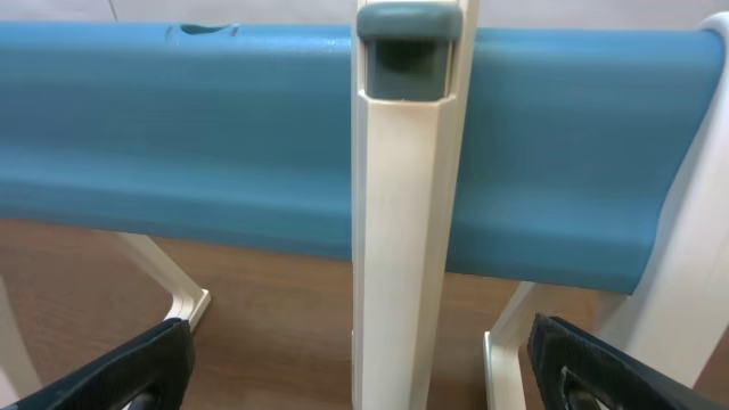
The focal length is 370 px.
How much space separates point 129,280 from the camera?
404mm

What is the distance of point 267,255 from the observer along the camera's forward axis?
0.425 m

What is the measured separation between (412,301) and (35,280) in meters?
0.487

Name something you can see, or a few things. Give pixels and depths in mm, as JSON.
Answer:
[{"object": "cream pipette", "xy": [406, 228], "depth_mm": 94}]

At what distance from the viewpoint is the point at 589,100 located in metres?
0.101

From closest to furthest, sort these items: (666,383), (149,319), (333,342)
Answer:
(666,383), (333,342), (149,319)

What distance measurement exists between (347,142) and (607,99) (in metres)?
0.074

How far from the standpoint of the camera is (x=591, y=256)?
116 millimetres

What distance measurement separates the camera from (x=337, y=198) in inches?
4.98

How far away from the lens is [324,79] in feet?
0.366

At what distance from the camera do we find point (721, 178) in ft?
0.311

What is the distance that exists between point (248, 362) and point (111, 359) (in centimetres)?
28.3

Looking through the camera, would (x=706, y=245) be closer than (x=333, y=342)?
Yes

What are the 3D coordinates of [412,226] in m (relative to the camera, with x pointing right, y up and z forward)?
(0.013, -0.004, 0.094)

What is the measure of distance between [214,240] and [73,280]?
378 millimetres

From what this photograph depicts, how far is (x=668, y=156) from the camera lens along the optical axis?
0.334 ft

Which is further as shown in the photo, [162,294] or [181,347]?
[162,294]

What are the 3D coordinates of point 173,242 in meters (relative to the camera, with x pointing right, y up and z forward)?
(-0.228, -0.041, 0.449)
